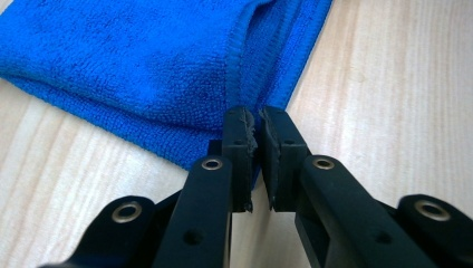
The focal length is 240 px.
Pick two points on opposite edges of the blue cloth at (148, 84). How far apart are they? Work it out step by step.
Real size ≈ 14.3 cm
Opposite edges: (13, 84), (295, 84)
Size in the image = 295 − 13 = 282 px
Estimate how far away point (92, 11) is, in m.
0.11
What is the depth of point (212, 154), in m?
0.09
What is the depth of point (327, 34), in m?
0.13
